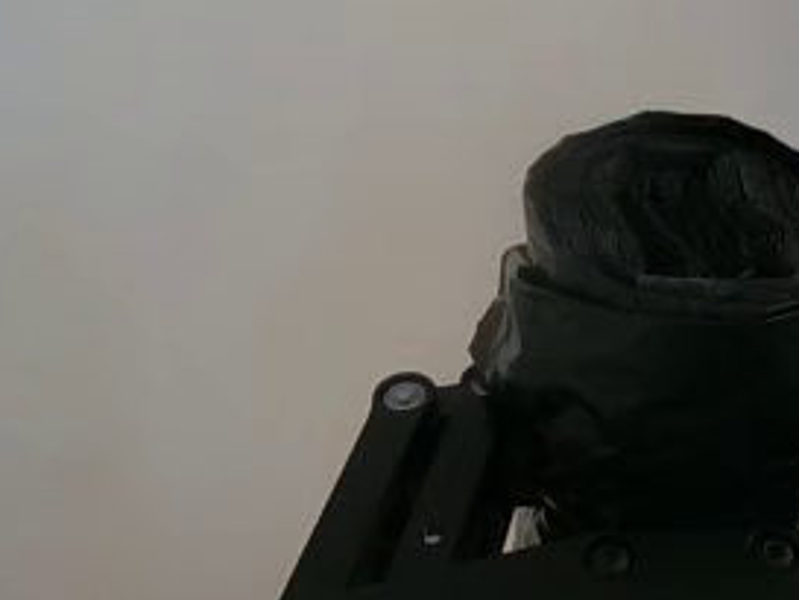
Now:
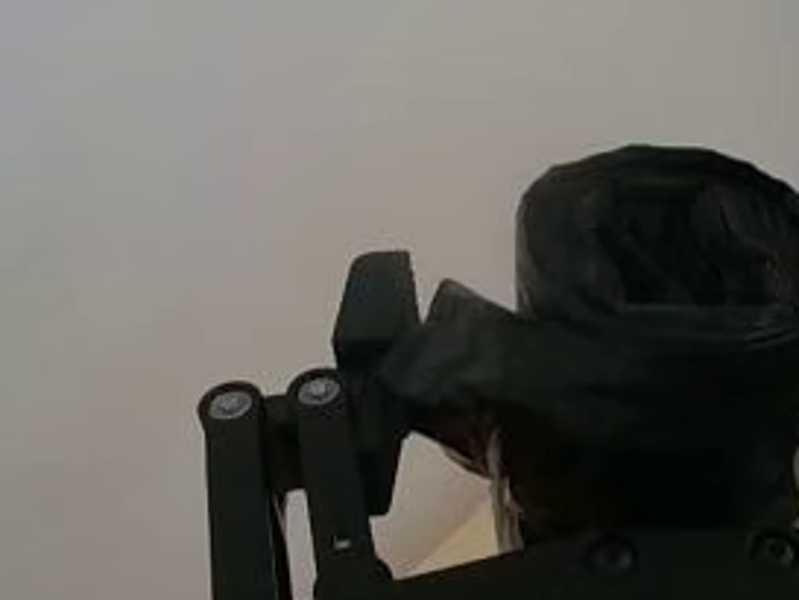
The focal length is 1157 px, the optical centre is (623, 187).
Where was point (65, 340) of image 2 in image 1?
[51, 333]
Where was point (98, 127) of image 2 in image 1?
[84, 114]
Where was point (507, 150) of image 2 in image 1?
[502, 139]
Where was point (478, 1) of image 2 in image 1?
out of view
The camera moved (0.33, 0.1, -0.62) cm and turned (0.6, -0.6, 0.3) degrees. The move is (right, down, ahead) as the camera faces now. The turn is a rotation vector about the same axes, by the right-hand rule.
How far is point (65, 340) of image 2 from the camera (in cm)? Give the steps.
Same point in image 1: (51, 333)
Lens distortion: small
With the camera's turn undone = (51, 333) rotated by (-0.6, 0.6, -0.3) degrees = (66, 348)
Shift in y = 348 - 340 = 8 px, too small to triangulate
Depth: about 30.9 cm
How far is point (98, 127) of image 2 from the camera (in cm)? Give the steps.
Same point in image 1: (84, 114)
Lens distortion: small
With the camera's turn undone = (84, 114) rotated by (-0.6, 0.6, -0.3) degrees = (99, 129)
Shift in y = 129 - 127 = 2 px, too small to triangulate
Depth: about 31.1 cm
